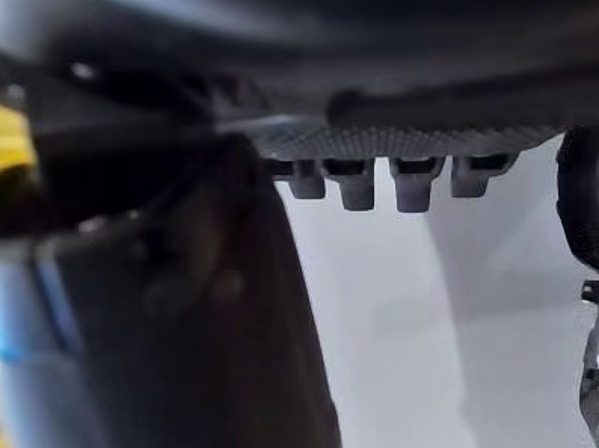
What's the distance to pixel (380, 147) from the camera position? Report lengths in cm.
8.2 centimetres

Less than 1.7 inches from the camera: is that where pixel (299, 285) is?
no

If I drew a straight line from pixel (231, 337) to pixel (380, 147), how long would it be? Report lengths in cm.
4.3 centimetres

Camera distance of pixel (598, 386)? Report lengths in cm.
20.8 centimetres

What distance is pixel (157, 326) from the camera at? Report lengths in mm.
53 millimetres

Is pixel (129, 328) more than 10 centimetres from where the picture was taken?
no

